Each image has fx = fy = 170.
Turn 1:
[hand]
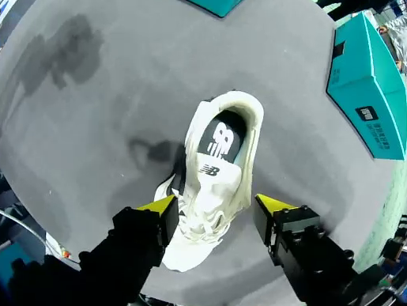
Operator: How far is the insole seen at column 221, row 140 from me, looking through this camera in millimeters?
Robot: 235 millimeters
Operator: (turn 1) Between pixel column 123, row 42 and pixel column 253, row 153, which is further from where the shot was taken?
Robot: pixel column 123, row 42
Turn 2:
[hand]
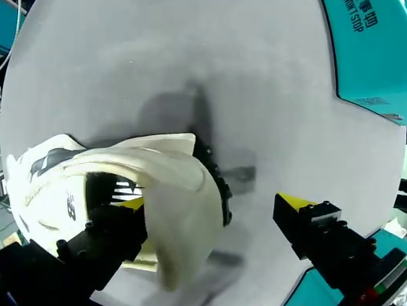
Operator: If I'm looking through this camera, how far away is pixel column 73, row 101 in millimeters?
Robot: 148 millimeters
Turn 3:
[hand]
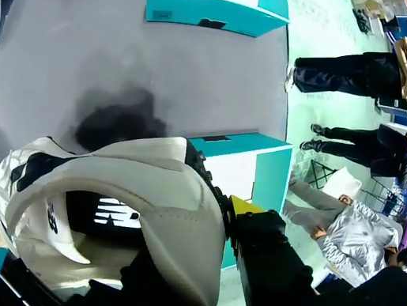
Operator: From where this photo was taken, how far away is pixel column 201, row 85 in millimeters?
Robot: 375 millimeters
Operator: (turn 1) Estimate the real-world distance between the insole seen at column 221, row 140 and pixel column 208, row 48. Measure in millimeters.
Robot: 173 millimeters
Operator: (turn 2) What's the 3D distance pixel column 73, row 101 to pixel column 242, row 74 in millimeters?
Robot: 196 millimeters
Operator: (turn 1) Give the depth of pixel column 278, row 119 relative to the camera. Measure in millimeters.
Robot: 288 millimeters
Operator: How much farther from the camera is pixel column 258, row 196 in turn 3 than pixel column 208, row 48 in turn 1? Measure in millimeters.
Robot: 218 millimeters
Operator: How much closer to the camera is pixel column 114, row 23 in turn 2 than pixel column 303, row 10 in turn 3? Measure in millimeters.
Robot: 1002 millimeters
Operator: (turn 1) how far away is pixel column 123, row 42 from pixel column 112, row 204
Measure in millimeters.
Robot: 293 millimeters
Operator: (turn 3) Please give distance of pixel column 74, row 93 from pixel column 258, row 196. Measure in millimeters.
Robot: 572 millimeters
